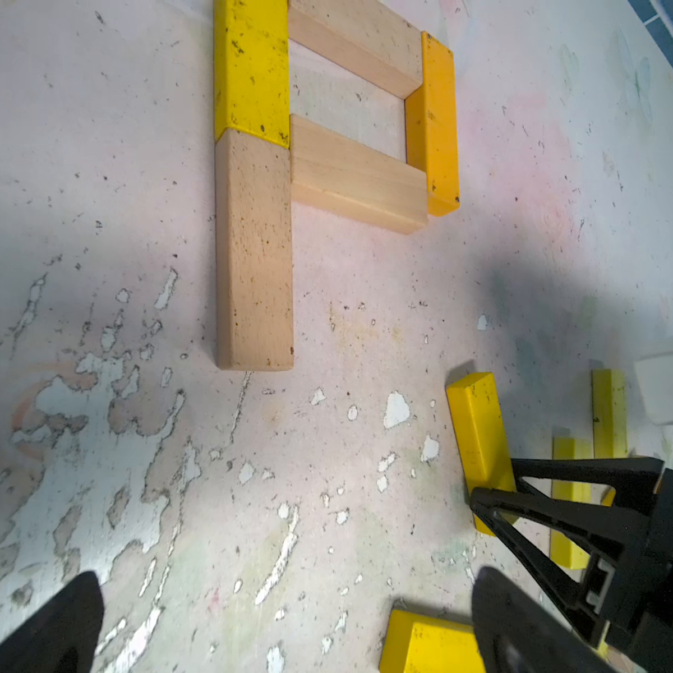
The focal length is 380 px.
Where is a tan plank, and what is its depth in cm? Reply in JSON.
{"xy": [256, 332], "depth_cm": 14.8}
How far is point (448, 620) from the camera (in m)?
0.219
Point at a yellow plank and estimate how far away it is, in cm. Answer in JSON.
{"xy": [473, 393], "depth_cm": 22.0}
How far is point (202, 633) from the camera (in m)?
0.144
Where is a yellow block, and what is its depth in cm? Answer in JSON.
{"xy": [431, 104], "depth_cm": 21.5}
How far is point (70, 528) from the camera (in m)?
0.124
